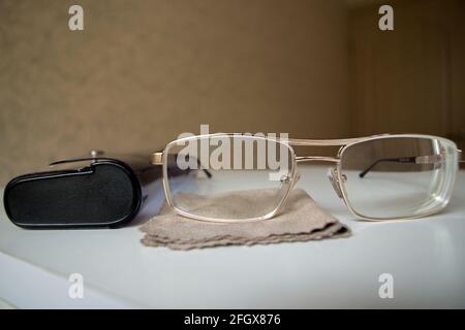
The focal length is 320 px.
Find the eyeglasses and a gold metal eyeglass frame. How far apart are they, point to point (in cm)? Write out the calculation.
Eyeglasses: pixel (275, 174), depth ≈ 17.3 cm
Gold metal eyeglass frame: pixel (292, 173), depth ≈ 14.4 cm
Offset in the image plane ≈ 0.4 cm
Depth offset = 17.3 - 14.4 = 2.9 cm
Straight-line distance = √(offset in the image plane² + depth offset²) = √(0.4² + 2.9²) = 2.9 cm
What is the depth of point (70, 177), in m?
0.125
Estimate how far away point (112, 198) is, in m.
0.125
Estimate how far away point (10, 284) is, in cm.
10.0
